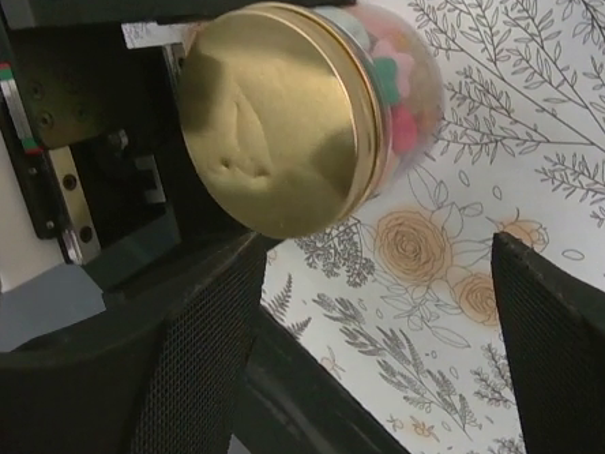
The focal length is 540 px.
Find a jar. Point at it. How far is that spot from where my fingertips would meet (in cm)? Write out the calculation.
Where the fingertips would meet: at (377, 242), depth ~ 14.9 cm
Jar: at (309, 107), depth ~ 17.3 cm
Ahead = object depth - fingertip depth = 17.3 - 14.9 = 2.4 cm
Right of the fingertips ~ -2.2 cm
Down from the fingertips ~ -4.1 cm
Straight-line distance = sqrt(ahead**2 + right**2 + down**2) = sqrt(2.4**2 + (-2.2)**2 + (-4.1)**2) = 5.2 cm
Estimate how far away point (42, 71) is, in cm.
17.4
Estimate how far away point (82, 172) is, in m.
0.202
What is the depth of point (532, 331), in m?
0.108
